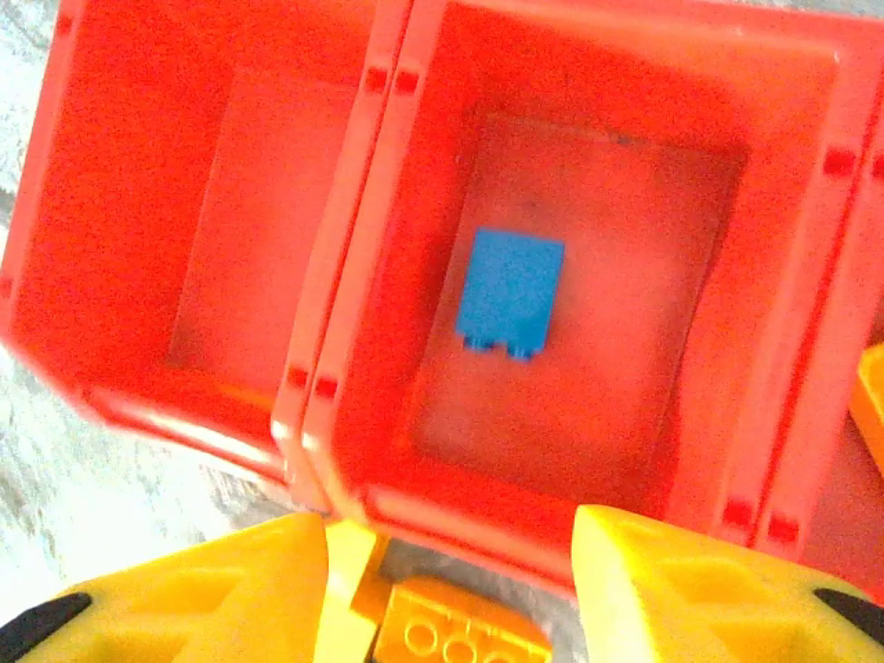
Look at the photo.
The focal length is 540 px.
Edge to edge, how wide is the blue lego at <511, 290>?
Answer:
Roughly 3.1 cm.
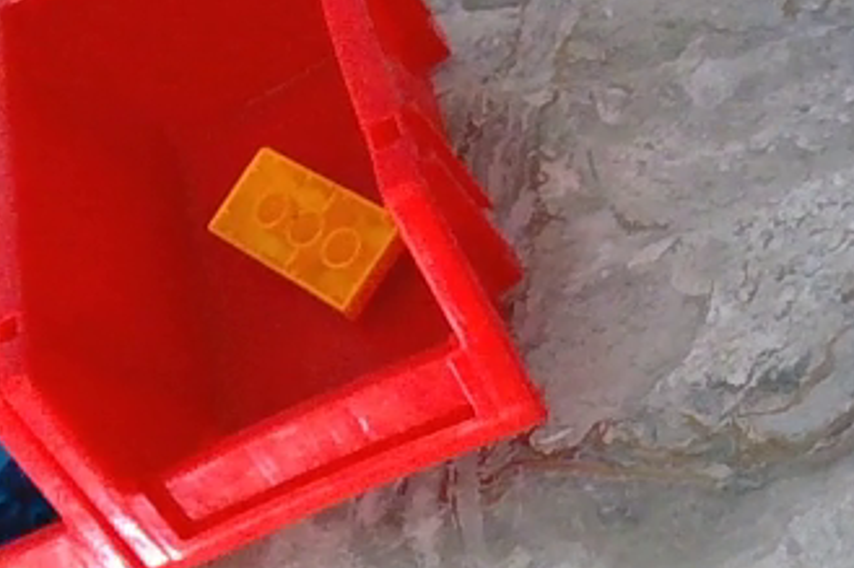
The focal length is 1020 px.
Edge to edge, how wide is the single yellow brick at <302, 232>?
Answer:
Roughly 3.2 cm.
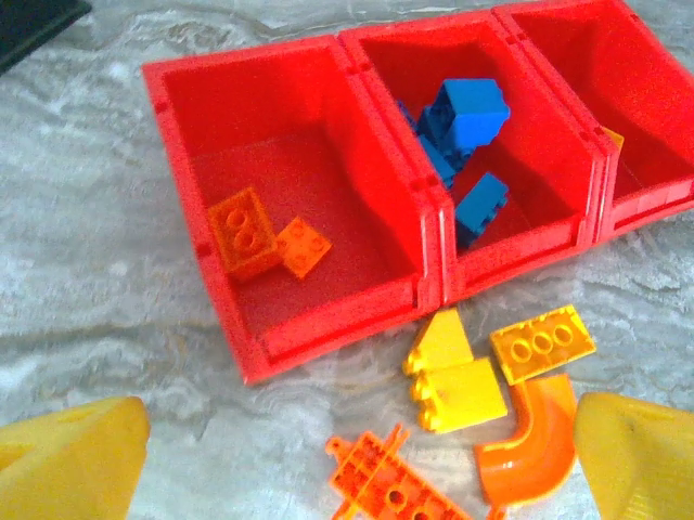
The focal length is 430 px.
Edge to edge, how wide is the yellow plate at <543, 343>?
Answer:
Roughly 3.2 cm.
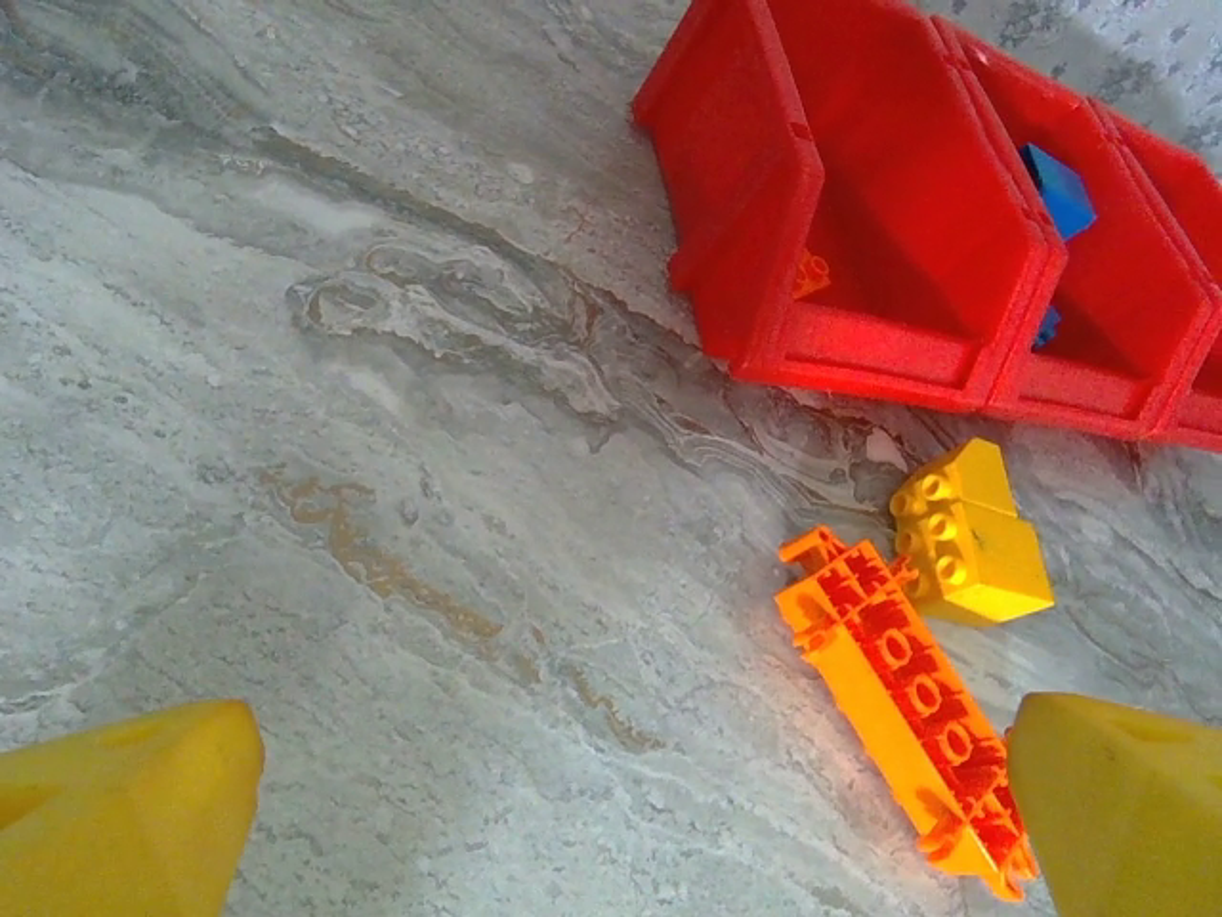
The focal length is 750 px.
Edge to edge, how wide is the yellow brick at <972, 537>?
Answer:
Roughly 4.4 cm.
